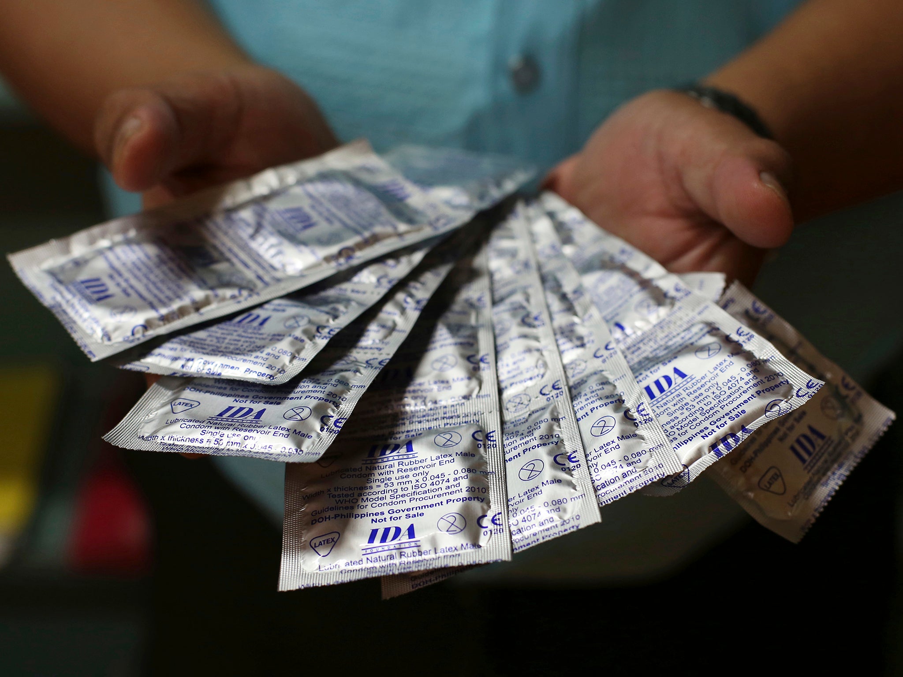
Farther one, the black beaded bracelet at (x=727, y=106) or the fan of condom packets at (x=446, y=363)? I think the black beaded bracelet.
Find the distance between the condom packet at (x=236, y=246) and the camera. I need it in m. 0.247 metres.
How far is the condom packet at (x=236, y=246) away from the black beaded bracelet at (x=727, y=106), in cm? I'd say 17.4 centimetres.
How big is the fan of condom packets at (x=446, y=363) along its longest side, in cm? I'd say 24.4 centimetres.
